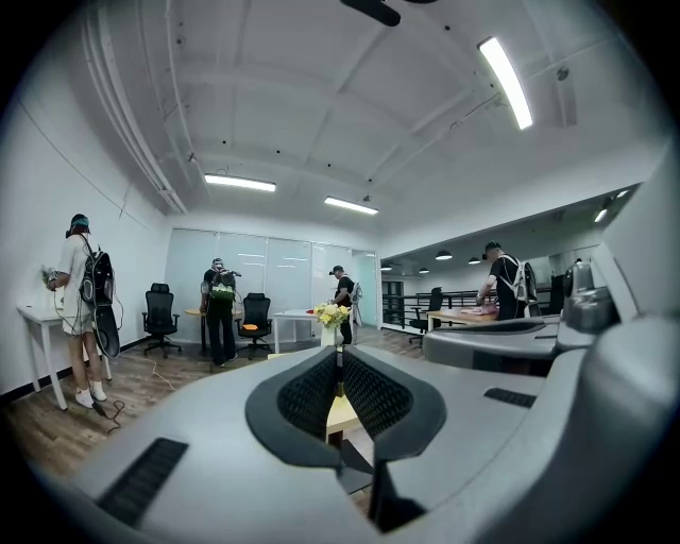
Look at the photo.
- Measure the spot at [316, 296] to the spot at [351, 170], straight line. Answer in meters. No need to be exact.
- roughly 3.08 m
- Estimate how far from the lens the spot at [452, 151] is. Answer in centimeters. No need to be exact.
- roughly 247 cm
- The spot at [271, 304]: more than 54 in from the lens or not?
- yes
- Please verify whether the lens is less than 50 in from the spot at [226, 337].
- no
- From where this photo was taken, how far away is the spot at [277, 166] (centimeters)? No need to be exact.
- roughly 271 cm
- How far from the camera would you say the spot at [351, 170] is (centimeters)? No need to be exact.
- roughly 331 cm
